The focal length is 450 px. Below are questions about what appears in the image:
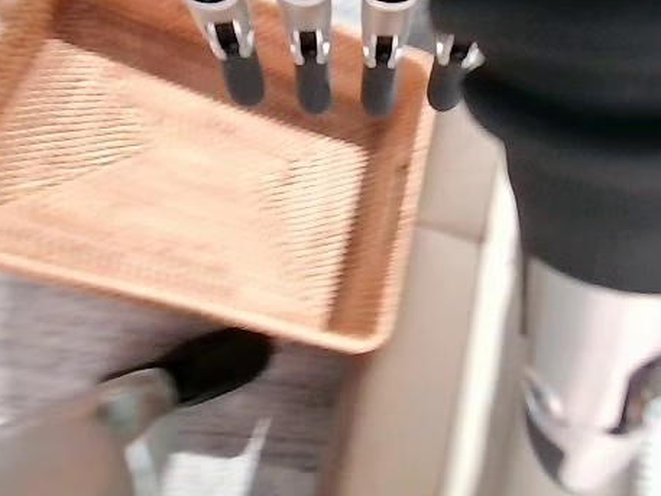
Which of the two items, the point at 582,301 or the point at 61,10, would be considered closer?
the point at 582,301

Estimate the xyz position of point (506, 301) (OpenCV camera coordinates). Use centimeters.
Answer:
(16.0, 4.8, 39.9)

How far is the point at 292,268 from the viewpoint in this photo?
51.2 cm

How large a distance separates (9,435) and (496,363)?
33.7 centimetres

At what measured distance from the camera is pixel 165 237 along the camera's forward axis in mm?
484

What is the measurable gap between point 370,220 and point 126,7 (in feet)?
1.14

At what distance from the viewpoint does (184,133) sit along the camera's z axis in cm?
51.3

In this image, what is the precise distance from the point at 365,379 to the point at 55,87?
427mm

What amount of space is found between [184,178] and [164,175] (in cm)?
2.0

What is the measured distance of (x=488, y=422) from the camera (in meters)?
0.36

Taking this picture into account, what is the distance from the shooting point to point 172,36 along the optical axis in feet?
1.73

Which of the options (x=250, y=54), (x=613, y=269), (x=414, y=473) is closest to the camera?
(x=613, y=269)

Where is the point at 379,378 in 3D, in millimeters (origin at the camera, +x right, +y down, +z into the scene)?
(43, 112, 387)

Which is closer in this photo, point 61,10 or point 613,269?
point 613,269

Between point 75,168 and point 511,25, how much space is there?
504mm

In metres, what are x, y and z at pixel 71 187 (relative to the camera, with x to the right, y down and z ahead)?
(-0.255, -0.060, 0.469)

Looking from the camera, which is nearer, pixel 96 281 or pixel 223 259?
pixel 96 281

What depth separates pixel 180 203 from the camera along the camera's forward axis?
1.627ft

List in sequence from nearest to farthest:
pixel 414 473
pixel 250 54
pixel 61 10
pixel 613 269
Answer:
pixel 613 269, pixel 250 54, pixel 414 473, pixel 61 10

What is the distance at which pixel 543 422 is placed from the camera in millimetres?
92

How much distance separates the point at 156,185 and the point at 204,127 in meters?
0.09

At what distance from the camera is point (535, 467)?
1.040ft

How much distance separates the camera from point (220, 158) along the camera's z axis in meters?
0.52
